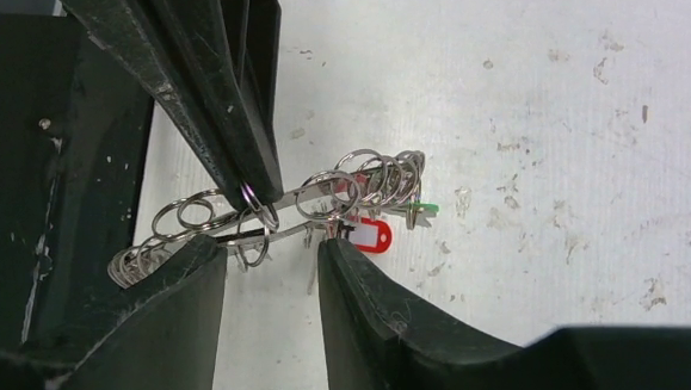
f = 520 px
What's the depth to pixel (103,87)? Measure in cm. 36.9 centimetres.
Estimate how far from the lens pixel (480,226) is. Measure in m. 0.365 metres.
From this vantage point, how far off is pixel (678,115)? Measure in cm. 38.2 centimetres.
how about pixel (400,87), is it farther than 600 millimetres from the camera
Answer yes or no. No.
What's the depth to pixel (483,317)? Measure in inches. 14.0 inches.
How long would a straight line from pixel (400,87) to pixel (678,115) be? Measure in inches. 7.4 inches.
